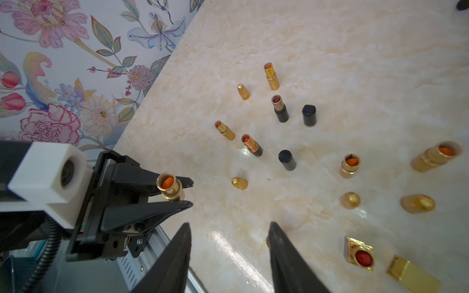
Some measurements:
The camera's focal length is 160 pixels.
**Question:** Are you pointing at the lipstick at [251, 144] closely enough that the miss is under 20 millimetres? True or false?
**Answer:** false

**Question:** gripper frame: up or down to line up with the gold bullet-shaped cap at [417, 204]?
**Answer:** down

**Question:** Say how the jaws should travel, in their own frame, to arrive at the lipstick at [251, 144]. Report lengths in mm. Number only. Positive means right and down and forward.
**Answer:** (35, 40, 178)

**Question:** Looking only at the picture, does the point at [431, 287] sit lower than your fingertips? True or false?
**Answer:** true

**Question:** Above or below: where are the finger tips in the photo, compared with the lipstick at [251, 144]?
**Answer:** below

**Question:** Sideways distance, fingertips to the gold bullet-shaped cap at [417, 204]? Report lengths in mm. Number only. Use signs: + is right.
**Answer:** 203

